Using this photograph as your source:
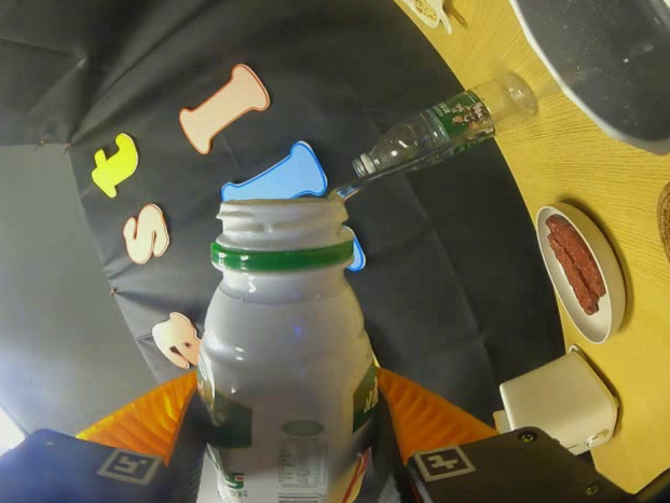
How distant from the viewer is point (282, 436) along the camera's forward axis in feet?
0.302

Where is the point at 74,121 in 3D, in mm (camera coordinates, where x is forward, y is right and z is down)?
(898, -887, -507)

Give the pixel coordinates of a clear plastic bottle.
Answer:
[445, 131]

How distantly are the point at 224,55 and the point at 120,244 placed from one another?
0.791 meters

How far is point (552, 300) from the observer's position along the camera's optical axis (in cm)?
61.7

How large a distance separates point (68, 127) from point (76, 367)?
41.73 inches

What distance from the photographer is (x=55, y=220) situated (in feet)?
3.478

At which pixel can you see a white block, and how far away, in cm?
[560,398], 36.2 cm

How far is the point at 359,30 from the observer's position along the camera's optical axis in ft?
2.089

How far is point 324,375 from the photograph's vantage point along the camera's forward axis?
0.302 feet

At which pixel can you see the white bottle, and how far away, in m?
(285, 377), 0.090 m

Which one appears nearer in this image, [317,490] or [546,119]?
[317,490]

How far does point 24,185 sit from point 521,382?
5.354ft

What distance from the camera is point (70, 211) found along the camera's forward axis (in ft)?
3.664

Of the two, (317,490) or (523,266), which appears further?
(523,266)

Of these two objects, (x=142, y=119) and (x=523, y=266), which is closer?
(x=523, y=266)

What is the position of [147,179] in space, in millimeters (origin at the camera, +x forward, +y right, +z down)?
(945, -566, -246)

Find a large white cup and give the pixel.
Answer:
[623, 34]

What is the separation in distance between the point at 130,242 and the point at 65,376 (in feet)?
2.351

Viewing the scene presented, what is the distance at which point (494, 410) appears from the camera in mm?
698

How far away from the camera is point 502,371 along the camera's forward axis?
2.233ft
